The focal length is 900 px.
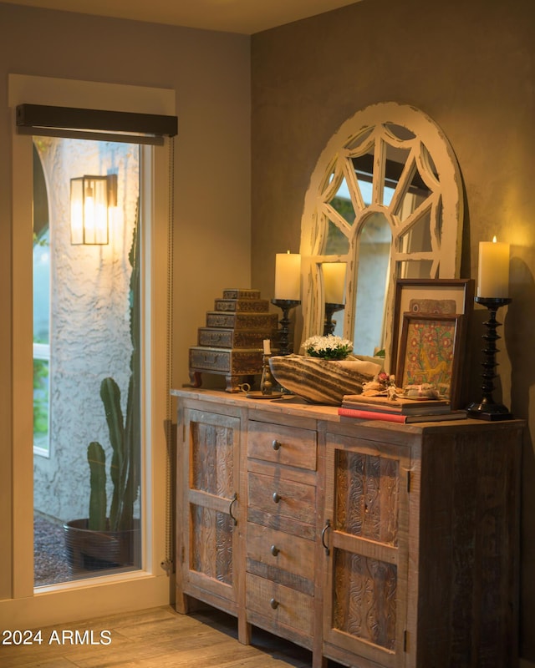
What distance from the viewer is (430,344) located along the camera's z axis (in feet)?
10.3

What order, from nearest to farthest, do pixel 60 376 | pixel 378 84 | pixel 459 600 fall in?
pixel 459 600 → pixel 378 84 → pixel 60 376

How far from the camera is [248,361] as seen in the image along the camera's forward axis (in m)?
3.74

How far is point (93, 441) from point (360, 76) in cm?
199

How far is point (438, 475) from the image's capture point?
2.78 metres

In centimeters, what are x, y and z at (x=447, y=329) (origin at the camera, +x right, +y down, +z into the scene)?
(62, -2, 309)

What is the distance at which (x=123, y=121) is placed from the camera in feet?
12.6

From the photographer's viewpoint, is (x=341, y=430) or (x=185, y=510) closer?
(x=341, y=430)

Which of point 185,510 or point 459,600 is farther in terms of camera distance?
point 185,510

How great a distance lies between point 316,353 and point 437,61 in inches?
45.5

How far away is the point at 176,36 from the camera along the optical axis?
401 cm

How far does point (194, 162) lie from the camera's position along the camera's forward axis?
4.09 m

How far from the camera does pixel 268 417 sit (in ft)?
11.0

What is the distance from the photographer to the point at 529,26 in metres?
2.91

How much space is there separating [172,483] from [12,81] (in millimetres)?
1866

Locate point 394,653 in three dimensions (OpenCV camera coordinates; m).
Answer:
(0.41, 1.02, 2.85)

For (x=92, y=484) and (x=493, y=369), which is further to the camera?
(x=92, y=484)

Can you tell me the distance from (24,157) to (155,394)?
117 cm

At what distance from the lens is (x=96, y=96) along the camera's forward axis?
12.6 feet

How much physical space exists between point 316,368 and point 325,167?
931mm

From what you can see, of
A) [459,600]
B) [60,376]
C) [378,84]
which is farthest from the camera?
[60,376]

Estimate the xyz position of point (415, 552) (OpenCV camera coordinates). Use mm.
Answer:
(457, 673, 2758)

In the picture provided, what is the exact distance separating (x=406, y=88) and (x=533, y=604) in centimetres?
190
